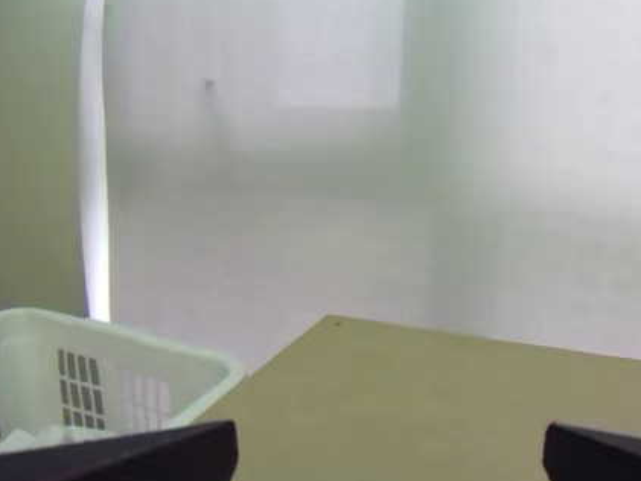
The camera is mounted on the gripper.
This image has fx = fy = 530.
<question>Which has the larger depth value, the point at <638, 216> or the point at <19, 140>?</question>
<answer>the point at <19, 140></answer>
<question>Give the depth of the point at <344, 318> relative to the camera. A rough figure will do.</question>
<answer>24 inches</answer>
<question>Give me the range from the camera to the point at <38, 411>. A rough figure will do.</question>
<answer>24 inches</answer>
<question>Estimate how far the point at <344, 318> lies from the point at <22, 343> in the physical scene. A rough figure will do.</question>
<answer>17 inches</answer>
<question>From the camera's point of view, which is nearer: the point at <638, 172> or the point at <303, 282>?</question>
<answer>the point at <638, 172></answer>
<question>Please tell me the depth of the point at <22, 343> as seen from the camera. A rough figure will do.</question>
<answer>25 inches</answer>
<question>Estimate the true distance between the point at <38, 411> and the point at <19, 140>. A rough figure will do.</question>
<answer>19 inches</answer>
